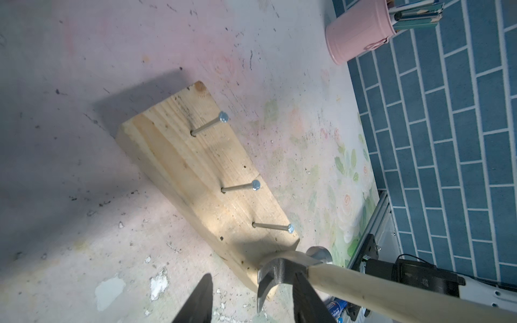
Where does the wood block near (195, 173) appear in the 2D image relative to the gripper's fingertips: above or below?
above
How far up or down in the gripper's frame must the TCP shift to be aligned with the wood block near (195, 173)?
2.1 centimeters up
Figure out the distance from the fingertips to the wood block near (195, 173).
approx. 8.7 centimeters
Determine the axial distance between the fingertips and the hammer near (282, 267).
approx. 5.2 centimeters
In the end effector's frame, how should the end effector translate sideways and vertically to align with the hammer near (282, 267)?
2.8 centimeters to the right; 6.2 centimeters down
